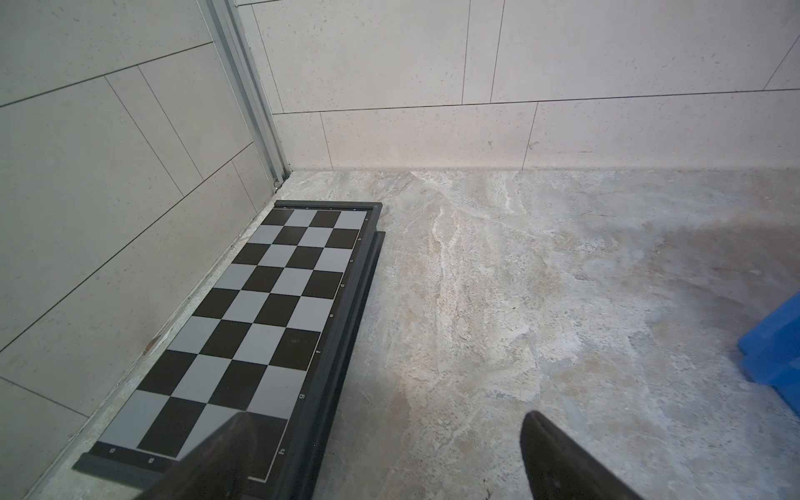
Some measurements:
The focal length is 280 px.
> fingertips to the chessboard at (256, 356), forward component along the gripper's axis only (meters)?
0.073 m
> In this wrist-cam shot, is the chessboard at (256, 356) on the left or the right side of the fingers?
left
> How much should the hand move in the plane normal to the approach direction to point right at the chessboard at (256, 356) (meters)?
left by 0.088 m, then down by 0.049 m
